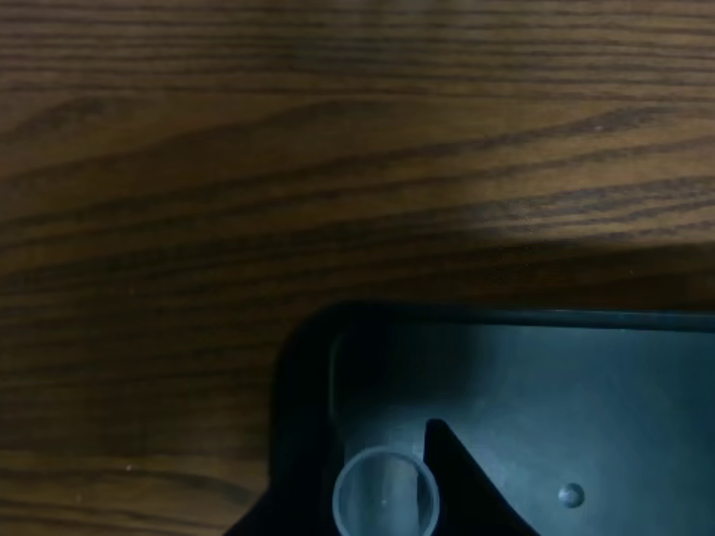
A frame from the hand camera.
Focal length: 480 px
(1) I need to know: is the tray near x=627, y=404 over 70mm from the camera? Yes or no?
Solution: Yes.
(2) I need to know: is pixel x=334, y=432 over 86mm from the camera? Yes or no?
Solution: Yes.
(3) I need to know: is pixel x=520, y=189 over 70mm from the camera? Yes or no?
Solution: Yes.
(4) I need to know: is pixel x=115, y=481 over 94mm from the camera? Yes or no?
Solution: Yes.
